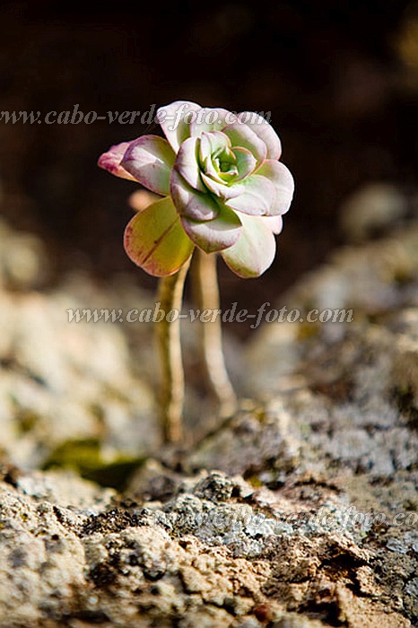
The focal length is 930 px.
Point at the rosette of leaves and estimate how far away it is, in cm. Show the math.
Location: (204, 188)
Opposite edges: (99, 163), (287, 208)
Apparent span = √((287 - 99)² + (208 - 163)²) = 193 px
Physical span ≈ 6.1 cm
Distance from the camera = focal length × physical span / apparent span = 930 × 6.1 / 193 = 29.4 cm
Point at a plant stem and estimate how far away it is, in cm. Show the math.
Location: (170, 357)
Opposite edges: (170, 441), (172, 274)
Apparent span = √((172 - 170)² + (441 - 274)²) = 167 px
Physical span ≈ 6.6 cm
Distance from the camera = focal length × physical span / apparent span = 930 × 6.6 / 167 = 36.8 cm
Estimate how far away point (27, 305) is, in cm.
45.9
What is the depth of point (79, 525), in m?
0.292
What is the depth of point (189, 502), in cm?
30.3
